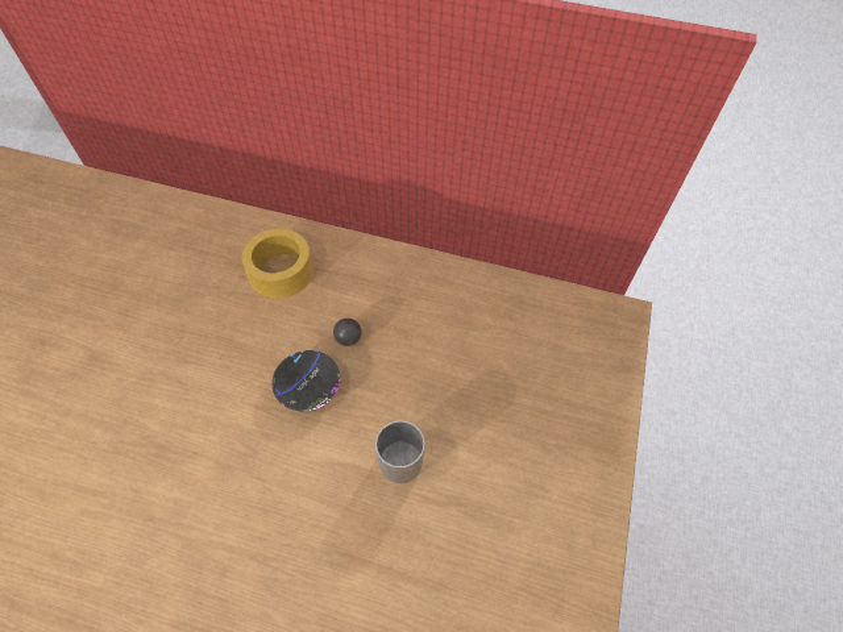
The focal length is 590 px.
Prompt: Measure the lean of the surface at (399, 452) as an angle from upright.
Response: ~90 degrees

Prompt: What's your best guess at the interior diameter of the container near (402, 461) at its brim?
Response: ~6 cm

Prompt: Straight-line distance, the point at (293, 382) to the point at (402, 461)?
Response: ~20 cm

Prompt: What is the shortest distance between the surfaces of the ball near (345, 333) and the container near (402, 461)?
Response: ~16 cm

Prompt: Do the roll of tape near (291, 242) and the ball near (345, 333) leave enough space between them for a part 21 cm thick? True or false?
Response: false

